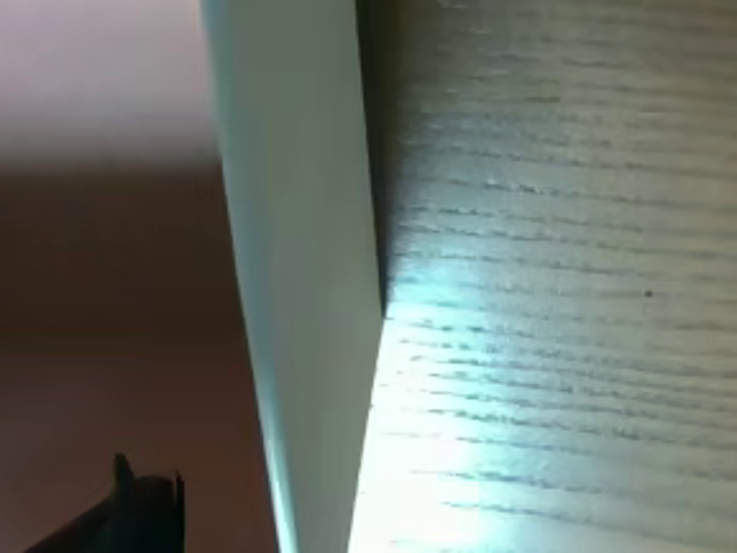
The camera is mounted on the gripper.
Say the depth of point (694, 103). I need it in cm.
14.9 cm
Point (620, 372) and point (185, 26): distance? I need it in cm.
11.1 cm
Please report the distance between the lens and point (551, 160). I need it in cm.
15.6 cm
